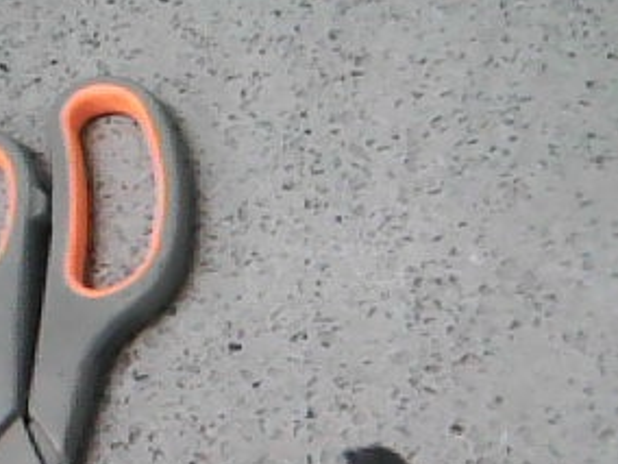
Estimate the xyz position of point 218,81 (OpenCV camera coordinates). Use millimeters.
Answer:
(-24, -41, 289)

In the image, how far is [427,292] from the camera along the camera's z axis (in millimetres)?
248

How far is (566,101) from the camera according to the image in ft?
0.898

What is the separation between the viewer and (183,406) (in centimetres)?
23.8

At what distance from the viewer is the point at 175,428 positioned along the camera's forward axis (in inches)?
9.26

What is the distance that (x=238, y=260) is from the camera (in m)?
0.258

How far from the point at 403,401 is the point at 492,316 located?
2.8 cm

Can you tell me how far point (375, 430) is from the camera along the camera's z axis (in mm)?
231

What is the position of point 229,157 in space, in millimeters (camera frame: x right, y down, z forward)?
(-20, -19, 275)

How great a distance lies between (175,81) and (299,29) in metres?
0.037

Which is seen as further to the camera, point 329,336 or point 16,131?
point 16,131

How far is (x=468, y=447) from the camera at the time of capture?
8.96 inches

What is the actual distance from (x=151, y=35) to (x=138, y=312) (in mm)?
94

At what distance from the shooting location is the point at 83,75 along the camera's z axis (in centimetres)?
29.5

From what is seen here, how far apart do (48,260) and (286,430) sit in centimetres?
7.4

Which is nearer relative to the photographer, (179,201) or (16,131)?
(179,201)

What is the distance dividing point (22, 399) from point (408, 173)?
107 mm

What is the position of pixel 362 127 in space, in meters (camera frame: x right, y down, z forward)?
(0.013, -0.027, 0.276)

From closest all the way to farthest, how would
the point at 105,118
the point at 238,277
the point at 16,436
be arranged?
the point at 16,436 → the point at 238,277 → the point at 105,118

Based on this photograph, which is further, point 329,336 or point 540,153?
point 540,153

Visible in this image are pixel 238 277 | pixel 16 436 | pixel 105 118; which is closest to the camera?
pixel 16 436

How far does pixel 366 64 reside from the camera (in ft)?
0.941

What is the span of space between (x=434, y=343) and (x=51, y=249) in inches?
3.75
